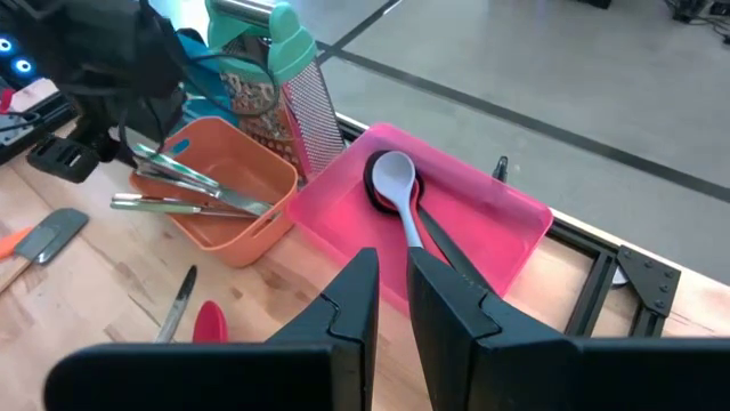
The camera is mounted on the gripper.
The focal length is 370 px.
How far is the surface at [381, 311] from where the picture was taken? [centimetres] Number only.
42.5

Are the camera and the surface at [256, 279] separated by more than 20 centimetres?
yes

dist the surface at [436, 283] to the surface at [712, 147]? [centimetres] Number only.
209.9

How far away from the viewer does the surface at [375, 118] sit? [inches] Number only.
71.8

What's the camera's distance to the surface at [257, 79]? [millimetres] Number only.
405

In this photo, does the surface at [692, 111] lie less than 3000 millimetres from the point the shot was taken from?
yes

